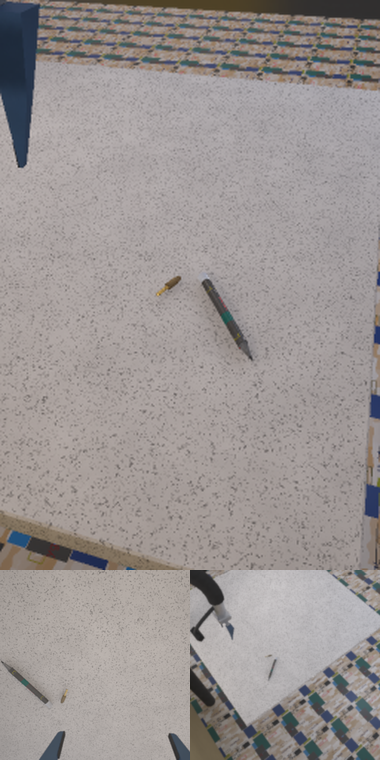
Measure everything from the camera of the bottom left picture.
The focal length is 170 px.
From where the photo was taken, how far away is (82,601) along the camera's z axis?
11.48 inches

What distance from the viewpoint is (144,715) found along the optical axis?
0.404 m

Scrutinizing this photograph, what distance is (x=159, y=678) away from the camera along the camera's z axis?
1.161 feet

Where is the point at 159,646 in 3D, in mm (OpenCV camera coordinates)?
(120, -35, 321)

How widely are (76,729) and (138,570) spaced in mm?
367

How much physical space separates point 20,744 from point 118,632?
15.35 inches

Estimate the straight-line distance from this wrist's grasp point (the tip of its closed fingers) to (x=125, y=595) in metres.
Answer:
0.229

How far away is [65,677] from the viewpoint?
36.4 centimetres

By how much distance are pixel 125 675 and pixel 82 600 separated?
6.51 inches

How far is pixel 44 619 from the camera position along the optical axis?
310 millimetres

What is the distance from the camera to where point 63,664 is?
0.350m

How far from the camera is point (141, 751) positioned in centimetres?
46.4

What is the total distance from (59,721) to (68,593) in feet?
0.946

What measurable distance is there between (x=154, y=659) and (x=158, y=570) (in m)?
0.153

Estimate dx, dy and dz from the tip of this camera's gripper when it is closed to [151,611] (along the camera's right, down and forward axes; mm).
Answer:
(80, -141, 166)

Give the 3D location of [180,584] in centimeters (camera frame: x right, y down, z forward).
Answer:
(13.6, -12.8, 27.1)

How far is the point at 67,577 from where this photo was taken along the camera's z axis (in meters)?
0.276

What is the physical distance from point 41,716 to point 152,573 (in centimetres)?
37.1

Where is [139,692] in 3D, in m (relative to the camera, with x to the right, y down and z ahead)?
(0.096, 0.058, 0.373)

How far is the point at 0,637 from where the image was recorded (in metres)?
0.330
